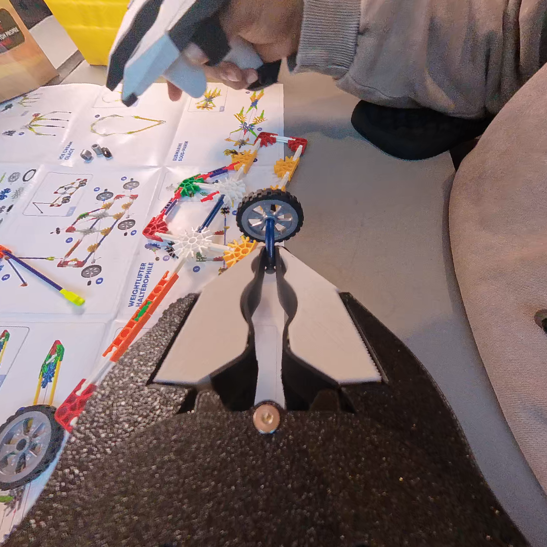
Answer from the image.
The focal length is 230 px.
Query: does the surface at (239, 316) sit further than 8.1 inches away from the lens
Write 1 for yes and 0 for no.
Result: 0
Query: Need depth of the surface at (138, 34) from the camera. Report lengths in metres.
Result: Approx. 0.205 metres
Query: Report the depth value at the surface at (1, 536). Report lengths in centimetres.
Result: Approx. 13.6 centimetres
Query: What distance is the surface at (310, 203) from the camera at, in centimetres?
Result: Approx. 24.9 centimetres
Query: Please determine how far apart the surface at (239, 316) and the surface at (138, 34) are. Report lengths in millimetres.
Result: Approx. 280 millimetres
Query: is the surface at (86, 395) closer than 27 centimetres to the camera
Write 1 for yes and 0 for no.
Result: 1
